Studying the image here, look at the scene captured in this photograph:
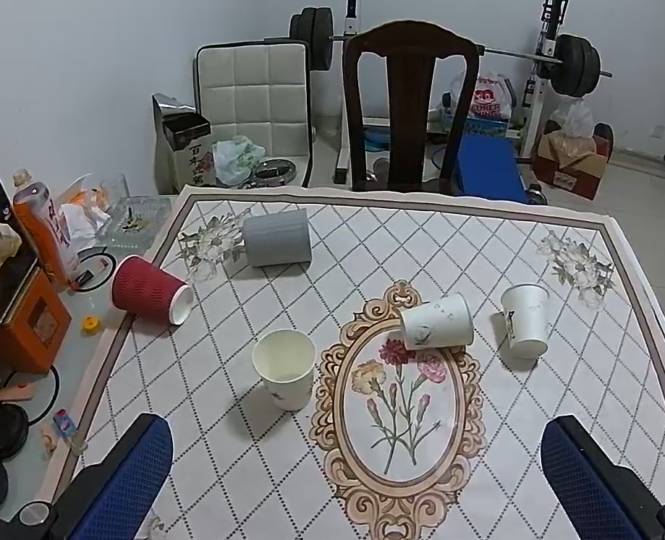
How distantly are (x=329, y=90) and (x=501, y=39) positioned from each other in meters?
1.034

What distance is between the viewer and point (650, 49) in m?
1.973

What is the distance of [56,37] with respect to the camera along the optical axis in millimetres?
730

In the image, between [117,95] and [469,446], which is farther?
[117,95]

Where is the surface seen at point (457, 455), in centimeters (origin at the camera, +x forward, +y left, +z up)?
(49.1, -15.0, -22.3)

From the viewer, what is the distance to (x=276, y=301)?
679 mm

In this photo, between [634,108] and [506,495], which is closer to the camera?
[506,495]

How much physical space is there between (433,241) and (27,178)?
70.2 centimetres

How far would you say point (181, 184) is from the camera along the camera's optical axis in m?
1.296

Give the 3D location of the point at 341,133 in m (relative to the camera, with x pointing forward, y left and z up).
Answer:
(2.495, -0.045, 0.789)

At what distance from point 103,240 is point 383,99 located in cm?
208.1

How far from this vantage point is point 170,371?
1.932ft

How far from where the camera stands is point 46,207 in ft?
2.043

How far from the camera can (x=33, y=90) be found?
70.0 centimetres

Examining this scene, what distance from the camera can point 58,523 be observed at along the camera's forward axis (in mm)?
68

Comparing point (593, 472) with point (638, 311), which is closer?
point (593, 472)

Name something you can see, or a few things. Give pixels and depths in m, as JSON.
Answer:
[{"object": "flowered cup", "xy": [437, 321], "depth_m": 0.571}, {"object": "tablecloth", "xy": [251, 494], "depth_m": 0.464}, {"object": "upside-down cup", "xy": [523, 321], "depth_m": 0.571}]

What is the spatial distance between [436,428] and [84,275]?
0.652 meters
